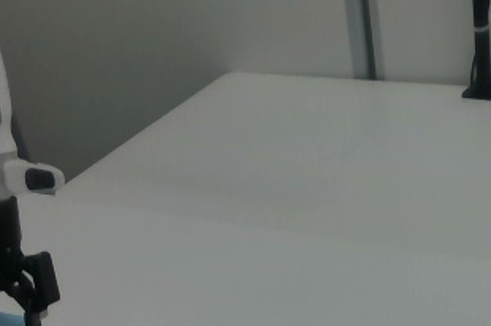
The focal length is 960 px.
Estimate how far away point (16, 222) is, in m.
1.078
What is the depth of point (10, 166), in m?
1.042
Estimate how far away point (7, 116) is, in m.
1.042
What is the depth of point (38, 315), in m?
1.093
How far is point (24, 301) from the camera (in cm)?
107.9
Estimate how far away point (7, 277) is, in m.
1.078
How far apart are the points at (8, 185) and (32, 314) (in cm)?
14.8
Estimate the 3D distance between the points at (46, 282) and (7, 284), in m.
0.043
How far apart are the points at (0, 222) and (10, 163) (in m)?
0.065
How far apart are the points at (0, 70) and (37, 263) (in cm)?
21.1
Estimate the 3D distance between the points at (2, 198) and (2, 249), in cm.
5.6
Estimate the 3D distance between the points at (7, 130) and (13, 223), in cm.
10.3
